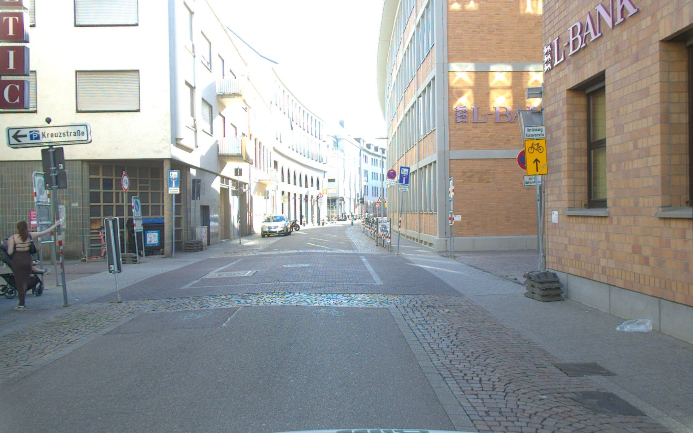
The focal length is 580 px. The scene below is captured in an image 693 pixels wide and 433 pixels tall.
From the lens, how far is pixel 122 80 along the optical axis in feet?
73.1

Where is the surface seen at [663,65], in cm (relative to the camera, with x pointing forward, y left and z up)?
(740, -396, 179)

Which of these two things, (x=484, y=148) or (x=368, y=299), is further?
(x=484, y=148)

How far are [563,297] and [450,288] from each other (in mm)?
2590

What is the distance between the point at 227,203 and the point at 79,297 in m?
23.2

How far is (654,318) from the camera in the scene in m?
7.69

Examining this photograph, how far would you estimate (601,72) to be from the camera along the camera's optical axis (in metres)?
9.12

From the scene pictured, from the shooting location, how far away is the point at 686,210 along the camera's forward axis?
7.09 metres

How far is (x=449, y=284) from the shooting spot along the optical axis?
1280 cm

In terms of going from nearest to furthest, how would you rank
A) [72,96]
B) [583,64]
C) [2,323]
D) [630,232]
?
[630,232] → [2,323] → [583,64] → [72,96]

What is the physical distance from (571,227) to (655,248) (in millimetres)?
2733

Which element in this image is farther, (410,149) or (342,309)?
(410,149)

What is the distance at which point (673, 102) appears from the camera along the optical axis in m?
7.39

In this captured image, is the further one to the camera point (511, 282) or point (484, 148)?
point (484, 148)

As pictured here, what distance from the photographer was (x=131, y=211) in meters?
23.8

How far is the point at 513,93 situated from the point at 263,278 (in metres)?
13.6

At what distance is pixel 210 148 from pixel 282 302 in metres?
20.5

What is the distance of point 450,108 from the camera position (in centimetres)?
2262

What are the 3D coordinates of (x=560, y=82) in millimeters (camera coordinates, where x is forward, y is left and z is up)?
(10653, -3813, 2269)

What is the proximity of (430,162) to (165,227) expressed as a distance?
11.0m

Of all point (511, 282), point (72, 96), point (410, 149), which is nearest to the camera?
point (511, 282)

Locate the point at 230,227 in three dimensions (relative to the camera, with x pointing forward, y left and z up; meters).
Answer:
(35.04, 7.29, -0.81)

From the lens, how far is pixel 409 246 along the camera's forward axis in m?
26.3
